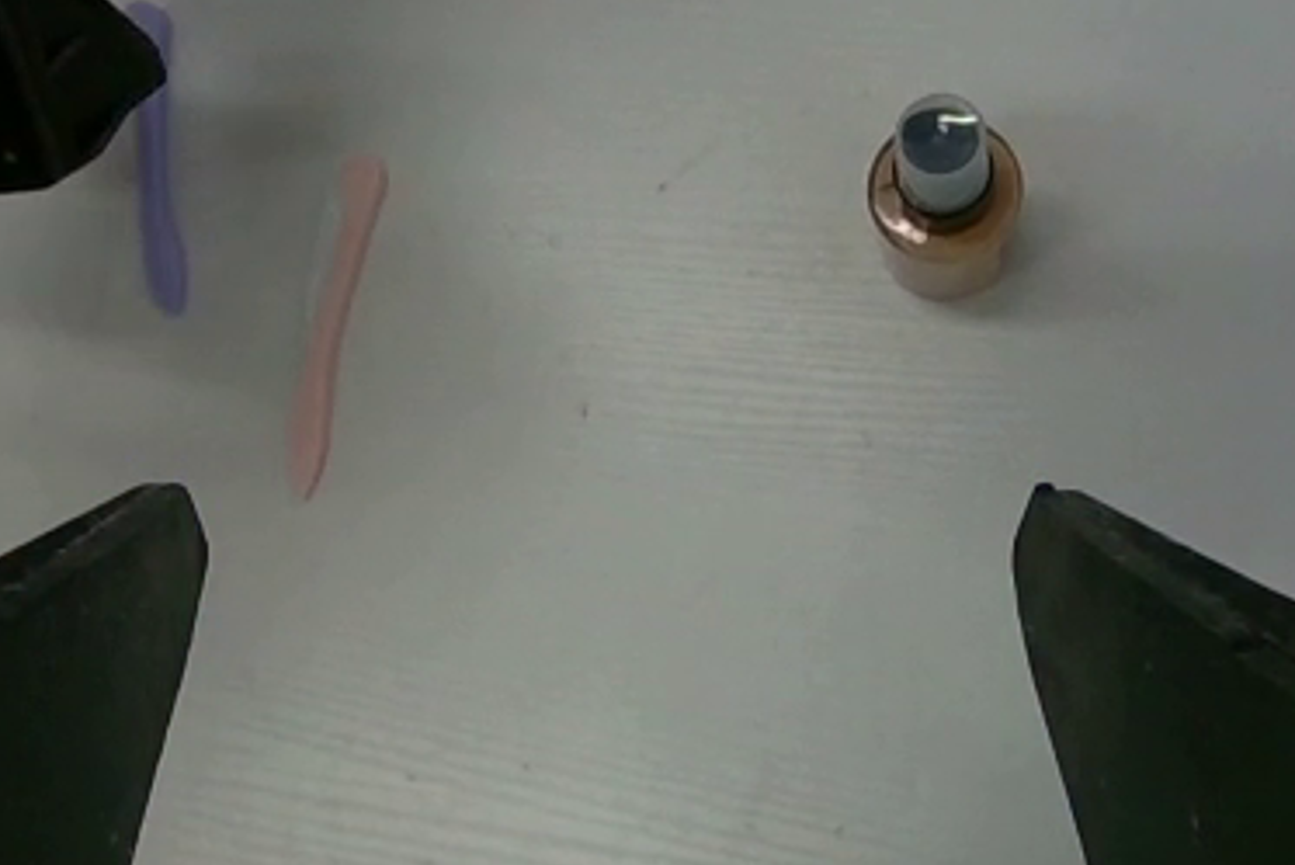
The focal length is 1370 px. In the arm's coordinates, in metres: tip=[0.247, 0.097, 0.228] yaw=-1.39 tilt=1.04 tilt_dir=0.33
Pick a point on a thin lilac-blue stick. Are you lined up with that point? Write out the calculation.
Thin lilac-blue stick: pixel (161, 210)
Where the gripper would land if lowered vertically: (819, 531)
Error right in the image ~ -0.205 m
Error up in the image ~ 0.103 m
Image right, in the arm's axes = (cos(yaw), sin(yaw)) = (cos(-1.39), sin(-1.39)) = (0.180, -0.984)
Image up, in the arm's axes = (-sin(yaw), cos(yaw)) = (0.984, 0.180)
Move = error right * image right + error up * image up = -0.205 * (0.180, -0.984) + 0.103 * (0.984, 0.180) = (0.064, 0.220) m
Goal = tip + move = (0.247, 0.097) + (0.064, 0.220) = (0.311, 0.317) m
Distance to move = sqrt(0.064**2 + 0.220**2) = 0.229 m
Lined up (within 0.02 m)? 0.229 >= 0.02, so no
